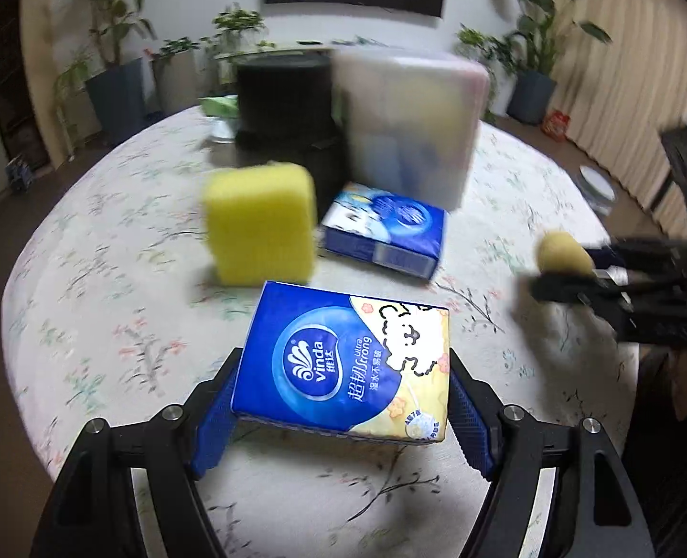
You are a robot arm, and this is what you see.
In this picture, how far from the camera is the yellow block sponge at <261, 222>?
Looks like 13.8 centimetres.
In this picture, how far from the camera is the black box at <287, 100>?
Looks like 14.7 centimetres.
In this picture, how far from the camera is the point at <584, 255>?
Looks like 11.9 centimetres.
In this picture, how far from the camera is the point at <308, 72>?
Looks like 14.1 centimetres.
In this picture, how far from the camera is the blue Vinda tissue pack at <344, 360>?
Looks like 8.5 centimetres.
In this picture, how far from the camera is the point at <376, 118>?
Looks like 16.7 centimetres.
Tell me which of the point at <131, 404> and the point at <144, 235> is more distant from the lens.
I'd go with the point at <144, 235>.
